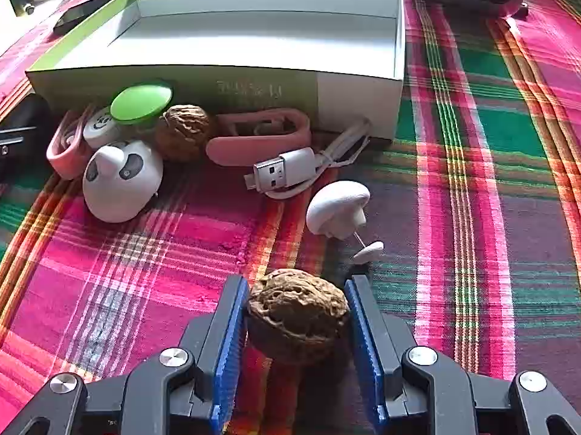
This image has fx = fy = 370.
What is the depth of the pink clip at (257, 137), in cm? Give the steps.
Actual size ≈ 4.5 cm
Edges: (207, 143), (309, 132)
Size in the image = √((309 − 207)² + (143 − 132)²) = 103 px
Distance = focal length × actual size ÷ size in the image = 370 × 4.5 ÷ 103 = 16.2 cm
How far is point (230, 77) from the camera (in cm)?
16.8
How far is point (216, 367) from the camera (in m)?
0.072
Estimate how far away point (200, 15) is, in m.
0.289
